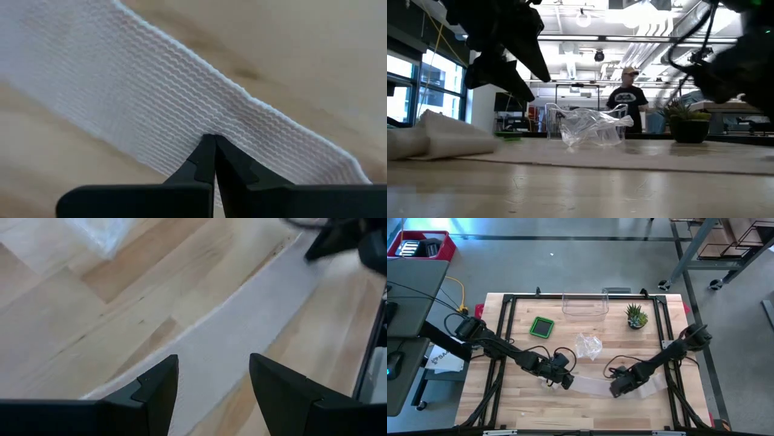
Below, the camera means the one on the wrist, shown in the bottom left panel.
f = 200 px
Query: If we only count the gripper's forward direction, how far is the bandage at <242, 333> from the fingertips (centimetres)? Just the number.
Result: 10.7
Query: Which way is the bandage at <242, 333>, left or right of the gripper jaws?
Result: right
